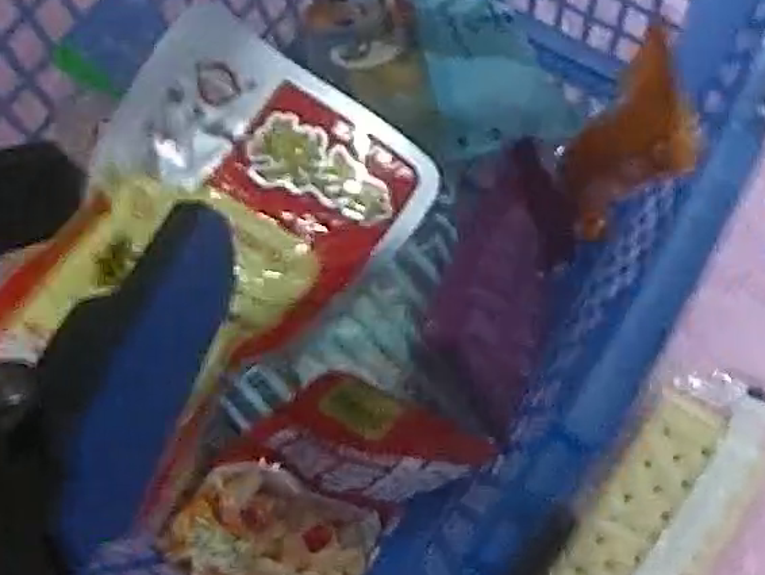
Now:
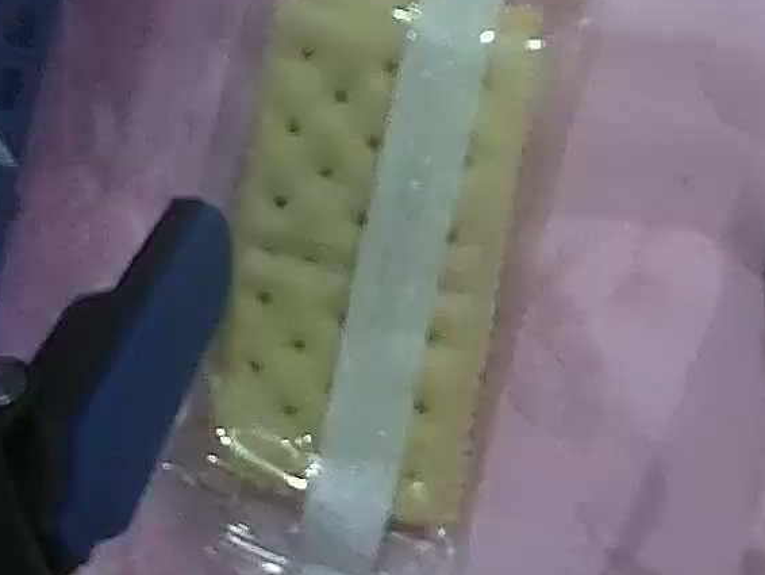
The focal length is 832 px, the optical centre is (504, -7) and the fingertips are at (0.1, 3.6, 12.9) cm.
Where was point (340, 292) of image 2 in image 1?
[642, 548]
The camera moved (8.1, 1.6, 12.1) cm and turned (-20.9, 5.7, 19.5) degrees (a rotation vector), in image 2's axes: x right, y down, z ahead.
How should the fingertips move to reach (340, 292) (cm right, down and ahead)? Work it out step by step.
Same point in image 1: (642, 548)
Lens distortion: too large to triangulate
Estimated depth: about 10.7 cm
Right of the camera: about -2.2 cm
Down from the camera: about 4.1 cm
From the fingertips = (right, down, depth) - fingertips = (-2.2, 4.1, 10.7) - (0.1, 3.6, 12.9) = (-2.3, 0.5, -2.2) cm
Between the fingers? maybe
